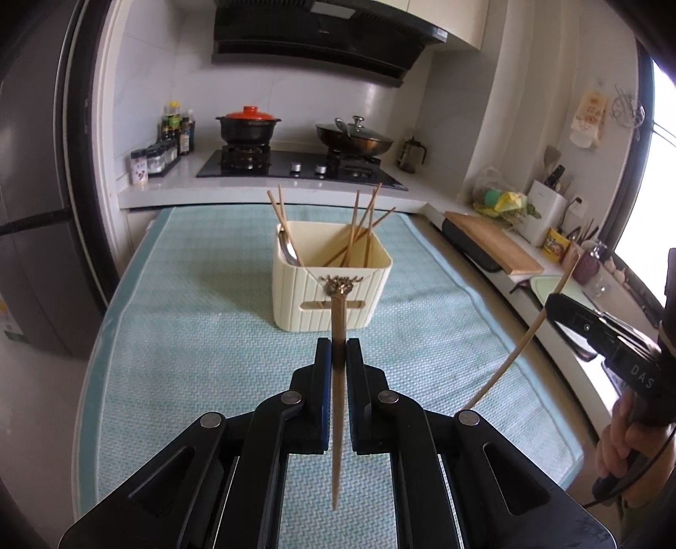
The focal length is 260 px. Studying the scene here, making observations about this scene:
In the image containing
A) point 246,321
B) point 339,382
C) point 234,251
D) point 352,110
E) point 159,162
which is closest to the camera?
point 339,382

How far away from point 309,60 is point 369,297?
3.554 feet

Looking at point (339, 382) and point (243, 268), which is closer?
point (339, 382)

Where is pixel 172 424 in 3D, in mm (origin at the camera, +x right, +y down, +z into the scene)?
(-201, 178, 238)

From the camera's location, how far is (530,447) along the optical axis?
26.8 centimetres

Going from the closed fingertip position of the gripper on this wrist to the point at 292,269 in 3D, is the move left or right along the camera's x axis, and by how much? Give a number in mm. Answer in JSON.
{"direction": "left", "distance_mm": 54}

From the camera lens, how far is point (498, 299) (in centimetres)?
58.8

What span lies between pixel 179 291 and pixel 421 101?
1446 millimetres

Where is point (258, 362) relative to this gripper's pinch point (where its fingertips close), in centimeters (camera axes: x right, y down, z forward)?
(-10.8, 8.2, 21.4)

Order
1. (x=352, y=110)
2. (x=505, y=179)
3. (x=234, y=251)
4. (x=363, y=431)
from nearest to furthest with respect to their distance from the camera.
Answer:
(x=363, y=431) < (x=234, y=251) < (x=505, y=179) < (x=352, y=110)

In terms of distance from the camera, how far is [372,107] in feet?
3.682

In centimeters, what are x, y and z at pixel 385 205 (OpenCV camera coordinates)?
(16.5, -24.7, 84.0)

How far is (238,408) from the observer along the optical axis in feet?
0.927

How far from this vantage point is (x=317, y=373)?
92 millimetres

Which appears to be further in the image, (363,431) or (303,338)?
(303,338)

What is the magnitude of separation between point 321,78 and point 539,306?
1257mm

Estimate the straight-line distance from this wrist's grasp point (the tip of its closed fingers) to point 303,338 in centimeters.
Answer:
27.8

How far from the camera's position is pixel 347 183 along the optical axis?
853 millimetres

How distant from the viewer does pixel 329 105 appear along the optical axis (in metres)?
1.072

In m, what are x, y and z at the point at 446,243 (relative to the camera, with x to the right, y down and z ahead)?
(0.353, -0.114, 0.776)

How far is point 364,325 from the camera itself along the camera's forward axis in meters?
0.428

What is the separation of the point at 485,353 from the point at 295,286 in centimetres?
37.6

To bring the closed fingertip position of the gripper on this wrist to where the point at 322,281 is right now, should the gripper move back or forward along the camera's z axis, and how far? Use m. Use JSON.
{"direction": "forward", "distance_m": 0.213}

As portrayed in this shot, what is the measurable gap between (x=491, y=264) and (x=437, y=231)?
27.1 centimetres

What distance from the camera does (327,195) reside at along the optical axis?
2.520 feet

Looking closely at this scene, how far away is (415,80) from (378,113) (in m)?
0.304

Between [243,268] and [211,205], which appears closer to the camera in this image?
[243,268]
